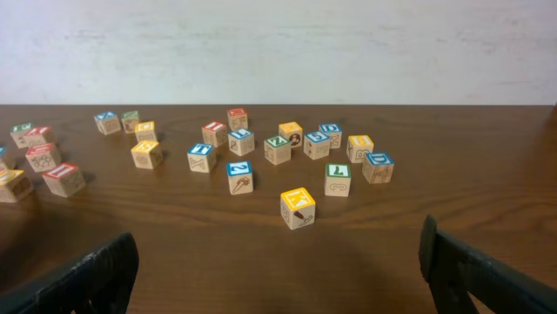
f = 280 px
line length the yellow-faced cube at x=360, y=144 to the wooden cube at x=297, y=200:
158 mm.
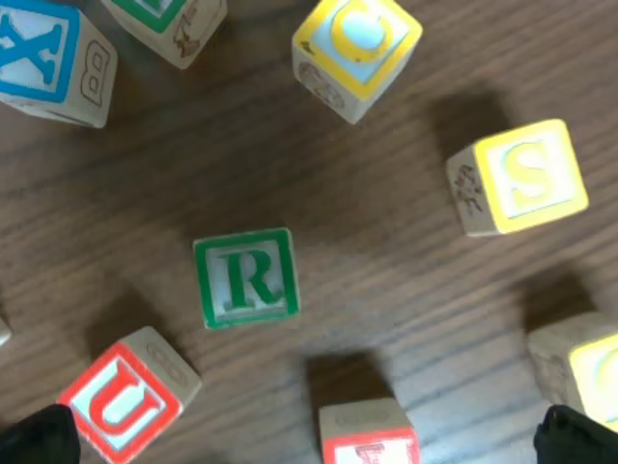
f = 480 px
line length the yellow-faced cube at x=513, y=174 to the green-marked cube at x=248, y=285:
88 mm.
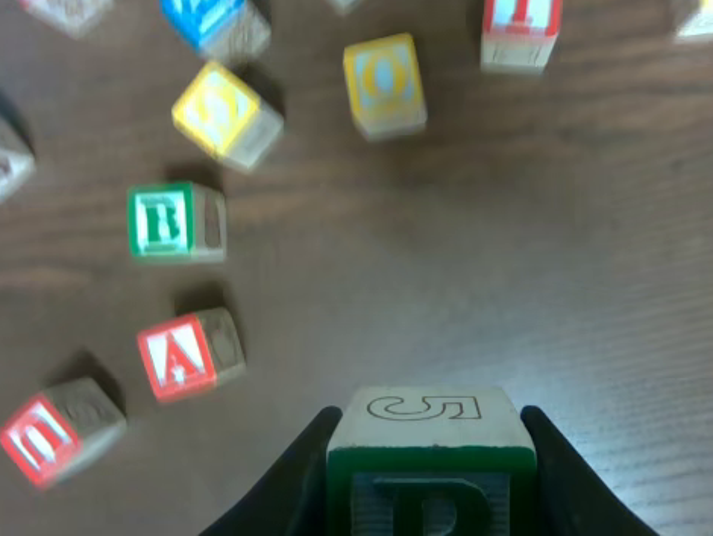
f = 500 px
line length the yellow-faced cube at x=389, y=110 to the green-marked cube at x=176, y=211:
101 mm.
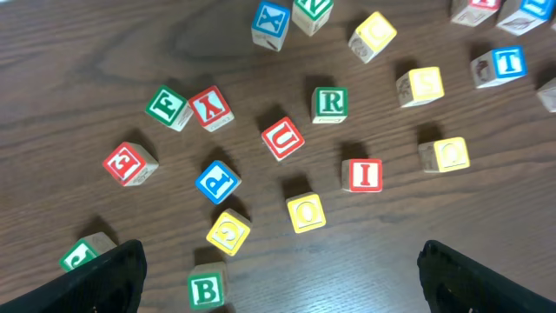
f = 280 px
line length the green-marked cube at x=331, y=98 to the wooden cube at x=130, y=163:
194 mm.
